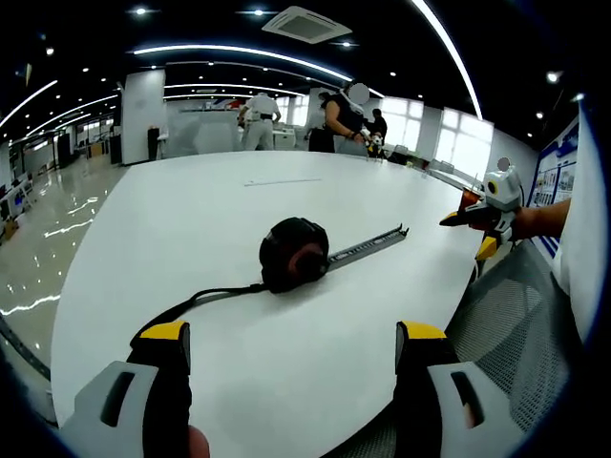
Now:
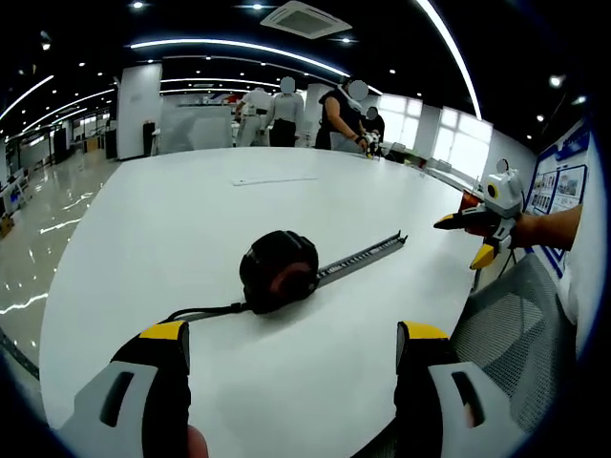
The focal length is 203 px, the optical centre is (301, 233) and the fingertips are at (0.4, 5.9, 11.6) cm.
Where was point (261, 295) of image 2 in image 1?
[278, 274]
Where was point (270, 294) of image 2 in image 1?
[287, 272]
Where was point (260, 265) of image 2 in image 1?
[278, 245]
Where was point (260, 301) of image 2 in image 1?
[276, 280]
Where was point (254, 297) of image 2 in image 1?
[272, 276]
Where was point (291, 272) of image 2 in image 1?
[305, 253]
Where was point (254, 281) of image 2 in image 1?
[273, 261]
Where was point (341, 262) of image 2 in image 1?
[348, 250]
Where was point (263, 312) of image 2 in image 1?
[280, 292]
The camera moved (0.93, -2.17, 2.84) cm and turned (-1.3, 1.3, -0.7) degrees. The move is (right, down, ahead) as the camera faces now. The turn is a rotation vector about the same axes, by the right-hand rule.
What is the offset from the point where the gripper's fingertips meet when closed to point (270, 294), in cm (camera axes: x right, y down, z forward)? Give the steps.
Same point in image 1: (287, 272)
Lens distortion: small
Without the rotation = (287, 272) rotated by (1.3, -1.3, 0.7) degrees = (282, 267)
Shift in y = 267 − 294 = -27 px
Pixels from centre = 267 − 233 = 34 px
Depth = (focal length × move down − pixels from centre × move ahead) / shift = (203 × (-2.17) − 34 × 2.84) / (-27) = (-440.51 − 96.56) / (-27) = -537.07 / (-27) = 19.9 cm
Right of the camera ≈ -3.2 cm
Down from the camera ≈ 6.3 cm
From the fingertips = (right, down, depth) − fingertips = (-3.2, 6.3, 19.9) − (0.4, 5.9, 11.6) = (-3.6, 0.4, 8.3) cm
Between the fingers? no
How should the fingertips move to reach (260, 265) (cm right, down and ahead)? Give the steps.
Same point in image 1: (278, 245)
Lens distortion: small
Without the rotation = (278, 245) rotated by (1.3, -1.3, 0.7) degrees = (273, 240)
Shift in y = 240 − 265 = -25 px
Pixels from centre = 240 − 233 = 7 px
Depth = (focal length × move down − pixels from centre × move ahead) / shift = (203 × (-2.17) − 7 × 2.84) / (-25) = (-440.51 − 19.88) / (-25) = -460.39 / (-25) = 18.4 cm
Right of the camera ≈ -3.9 cm
Down from the camera ≈ 3.0 cm
From the fingertips = (right, down, depth) − fingertips = (-3.9, 3.0, 18.4) − (0.4, 5.9, 11.6) = (-4.3, -2.9, 6.8) cm
Between the fingers? no
